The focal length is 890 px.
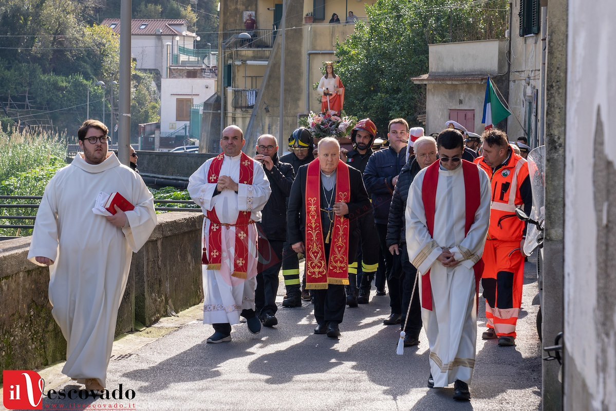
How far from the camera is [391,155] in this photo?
10.4 metres

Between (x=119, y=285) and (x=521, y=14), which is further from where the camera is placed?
(x=521, y=14)

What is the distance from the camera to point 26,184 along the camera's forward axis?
21922 millimetres

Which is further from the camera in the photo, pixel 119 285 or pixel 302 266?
pixel 302 266

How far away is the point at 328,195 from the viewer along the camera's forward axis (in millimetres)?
9180

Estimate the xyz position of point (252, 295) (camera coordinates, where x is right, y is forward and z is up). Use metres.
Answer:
(-0.56, 8.93, -0.90)

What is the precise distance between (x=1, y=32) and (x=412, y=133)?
58450 mm

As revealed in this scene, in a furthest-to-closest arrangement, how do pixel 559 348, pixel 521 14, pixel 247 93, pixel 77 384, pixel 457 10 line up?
pixel 247 93 → pixel 457 10 → pixel 521 14 → pixel 77 384 → pixel 559 348

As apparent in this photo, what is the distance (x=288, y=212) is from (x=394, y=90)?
2577 centimetres

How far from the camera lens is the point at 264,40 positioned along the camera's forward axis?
48906mm

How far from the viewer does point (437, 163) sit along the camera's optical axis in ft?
22.9

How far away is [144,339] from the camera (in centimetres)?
849

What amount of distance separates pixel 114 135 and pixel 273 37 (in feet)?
106

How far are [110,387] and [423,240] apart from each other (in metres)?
2.63

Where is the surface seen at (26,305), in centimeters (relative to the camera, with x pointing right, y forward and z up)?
(-219, 688, -77)

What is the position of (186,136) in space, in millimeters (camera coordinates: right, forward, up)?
(-10461, 76375, 5984)

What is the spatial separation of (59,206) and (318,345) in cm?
290

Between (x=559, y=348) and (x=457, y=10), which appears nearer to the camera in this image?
(x=559, y=348)

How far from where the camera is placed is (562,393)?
5.54 meters

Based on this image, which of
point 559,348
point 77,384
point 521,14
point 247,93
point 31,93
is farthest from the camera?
point 31,93

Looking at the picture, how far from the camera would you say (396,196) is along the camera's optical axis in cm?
843

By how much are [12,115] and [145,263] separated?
5976 centimetres

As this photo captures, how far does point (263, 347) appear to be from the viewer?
8.33 m
